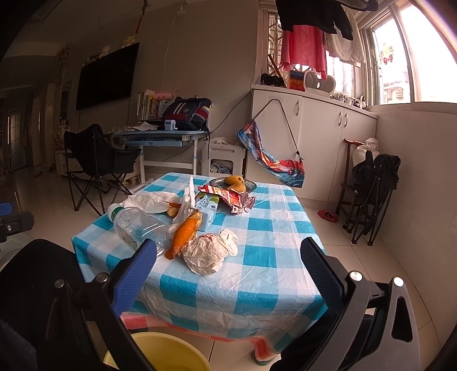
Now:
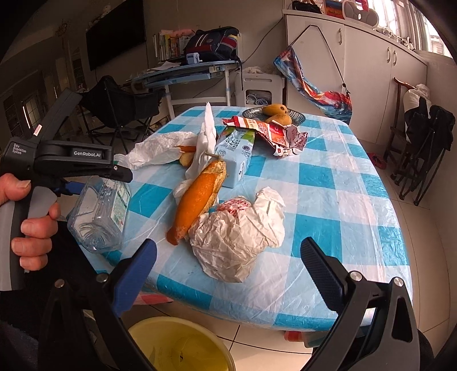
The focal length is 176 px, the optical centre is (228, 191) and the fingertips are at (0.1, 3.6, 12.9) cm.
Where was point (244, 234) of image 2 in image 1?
[215, 246]
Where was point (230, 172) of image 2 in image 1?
[203, 220]
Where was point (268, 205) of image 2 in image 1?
[227, 235]
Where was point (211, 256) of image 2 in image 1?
[197, 260]
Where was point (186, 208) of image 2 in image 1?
[180, 236]
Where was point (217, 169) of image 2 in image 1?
[197, 216]
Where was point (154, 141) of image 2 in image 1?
[146, 196]
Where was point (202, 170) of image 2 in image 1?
[188, 217]
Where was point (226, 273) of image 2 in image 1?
[206, 269]
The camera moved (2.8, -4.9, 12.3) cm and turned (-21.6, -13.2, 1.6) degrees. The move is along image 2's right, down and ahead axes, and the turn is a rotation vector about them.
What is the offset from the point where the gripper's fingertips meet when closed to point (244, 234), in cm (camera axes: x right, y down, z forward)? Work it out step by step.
Match in image 1: (215, 246)
Lens distortion: small
Corrected for the turn = (215, 246) rotated by (21.6, 13.2, -1.6) degrees = (257, 178)
Shift in y = 178 - 234 = -56 px
Pixels from centre = 178 - 191 = -13 px
Depth = (focal length · move down - pixels from centre · move ahead) / shift = (176 · (-4.9) - (-13) · 12.3) / (-56) = (-862.4 - (-159.9)) / (-56) = -702.5 / (-56) = 12.5 cm
Right of the camera = (x - centre x) · depth / focal length = (244 - 228) · 12.5 / 176 = 1.1 cm
Down from the camera = (y - centre y) · depth / focal length = (234 - 191) · 12.5 / 176 = 3.1 cm
From the fingertips = (right, down, depth) - fingertips = (1.1, 3.1, 12.5) - (0.1, 3.6, 12.9) = (1.0, -0.5, -0.4) cm
Would closing now pinch that exact spot? yes
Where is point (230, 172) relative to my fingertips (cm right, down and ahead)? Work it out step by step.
Match in image 1: (203, 220)
Lens distortion: small
Corrected for the turn = (203, 220) rotated by (21.6, 13.2, -1.6) degrees = (244, 153)
Shift in y = 153 - 172 = -19 px
Pixels from centre = 153 - 191 = -38 px
Depth = (focal length · move down - pixels from centre · move ahead) / shift = (176 · (-4.9) - (-38) · 12.3) / (-19) = (-862.4 - (-467.4)) / (-19) = -395 / (-19) = 20.8 cm
Right of the camera = (x - centre x) · depth / focal length = (230 - 228) · 20.8 / 176 = 0.2 cm
Down from the camera = (y - centre y) · depth / focal length = (172 - 191) · 20.8 / 176 = -2.2 cm
From the fingertips = (right, down, depth) - fingertips = (0.2, -2.2, 20.8) - (0.1, 3.6, 12.9) = (0.1, -5.8, 7.9) cm
Would closing now pinch that exact spot? no
